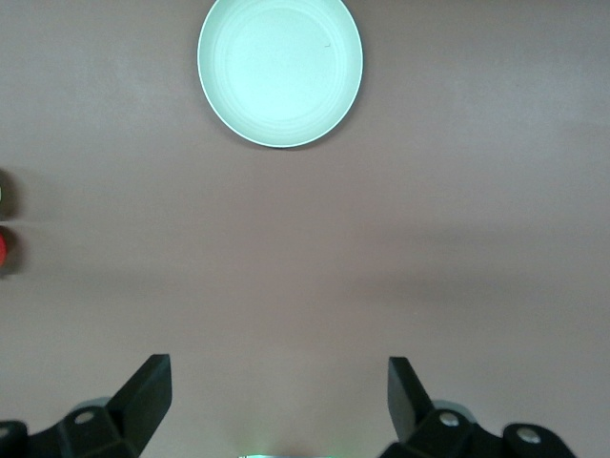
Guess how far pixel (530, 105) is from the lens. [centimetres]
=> 54.2 centimetres
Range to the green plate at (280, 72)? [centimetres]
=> 52.3 centimetres
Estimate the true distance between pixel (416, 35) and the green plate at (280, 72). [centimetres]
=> 20.0 centimetres
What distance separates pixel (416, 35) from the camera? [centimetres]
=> 51.8 centimetres
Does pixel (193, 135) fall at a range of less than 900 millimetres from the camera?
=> yes
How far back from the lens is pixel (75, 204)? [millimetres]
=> 565 millimetres
